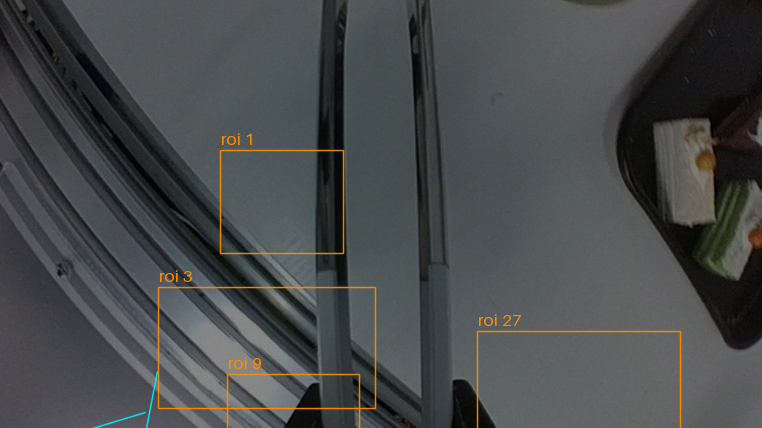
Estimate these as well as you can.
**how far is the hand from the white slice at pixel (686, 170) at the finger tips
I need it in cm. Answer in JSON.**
{"result_cm": 23.2}

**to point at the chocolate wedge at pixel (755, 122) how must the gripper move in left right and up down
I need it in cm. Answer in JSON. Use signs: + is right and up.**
{"right_cm": 26.2, "up_cm": 2.4}

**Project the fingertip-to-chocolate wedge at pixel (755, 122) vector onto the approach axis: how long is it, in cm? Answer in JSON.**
{"result_cm": 16.4}

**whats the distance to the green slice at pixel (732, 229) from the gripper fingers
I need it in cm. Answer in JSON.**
{"result_cm": 27.3}

